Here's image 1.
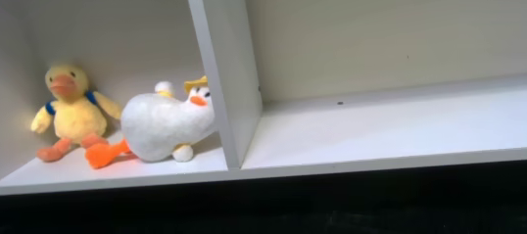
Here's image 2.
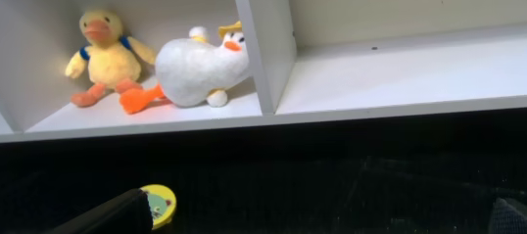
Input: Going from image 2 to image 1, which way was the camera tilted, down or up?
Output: Up.
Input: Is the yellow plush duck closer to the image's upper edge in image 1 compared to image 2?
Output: No.
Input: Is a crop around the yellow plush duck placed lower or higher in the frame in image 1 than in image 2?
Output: Lower.
